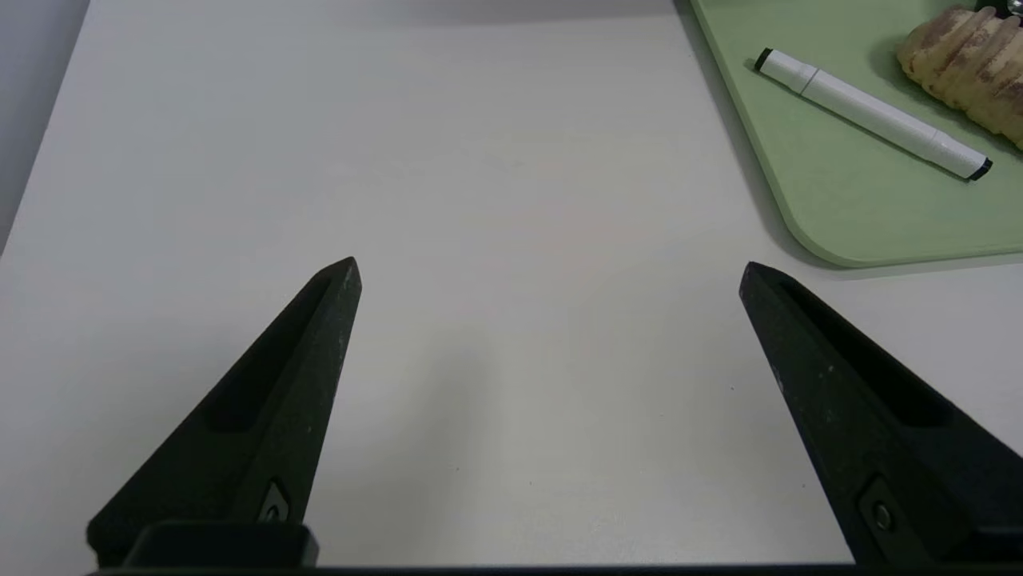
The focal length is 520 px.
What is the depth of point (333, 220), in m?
0.284
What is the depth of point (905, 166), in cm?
31.5
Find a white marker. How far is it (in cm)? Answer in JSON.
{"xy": [808, 81], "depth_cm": 32.9}
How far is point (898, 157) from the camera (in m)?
0.319
